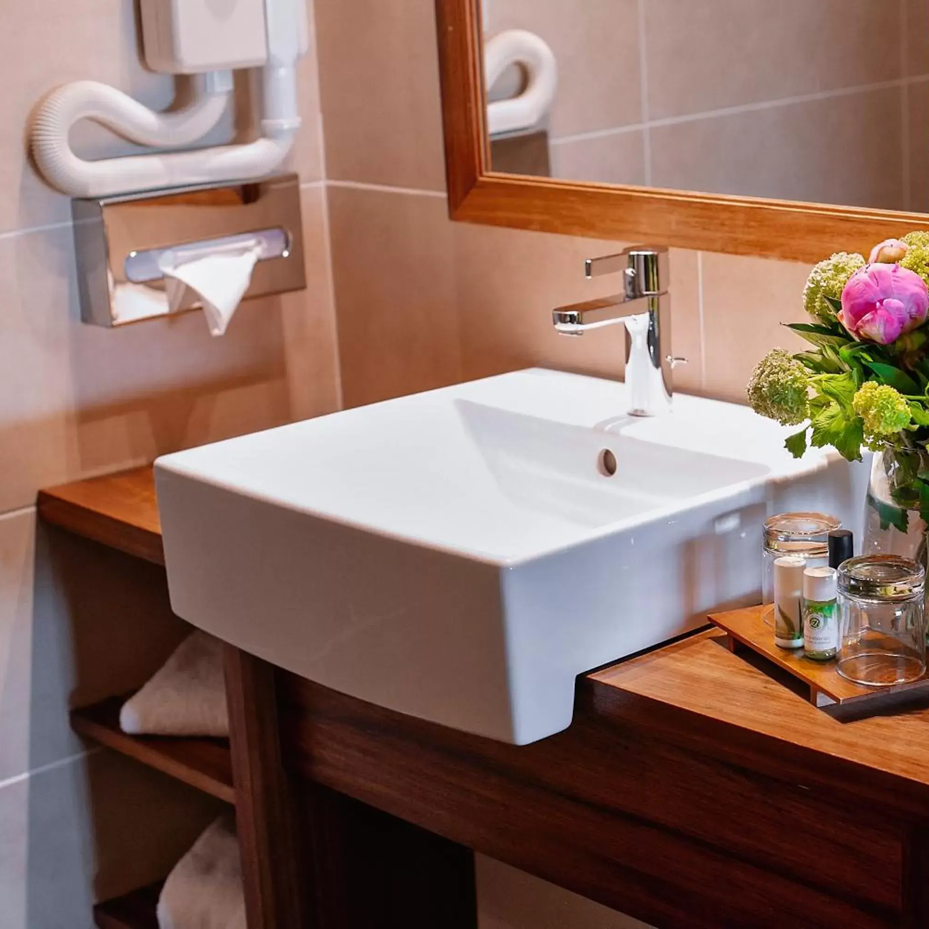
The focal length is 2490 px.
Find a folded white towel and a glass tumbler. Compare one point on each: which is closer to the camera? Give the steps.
Folded white towel: pixel (182, 694), depth ≈ 258.0 cm
Glass tumbler: pixel (881, 620), depth ≈ 192.0 cm
Compare the depths: 192.0 < 258.0
Answer: glass tumbler
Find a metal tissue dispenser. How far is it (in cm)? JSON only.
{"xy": [179, 238], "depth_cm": 257.5}
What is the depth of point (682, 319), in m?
2.428
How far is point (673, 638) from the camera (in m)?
2.077
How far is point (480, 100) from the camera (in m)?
2.570
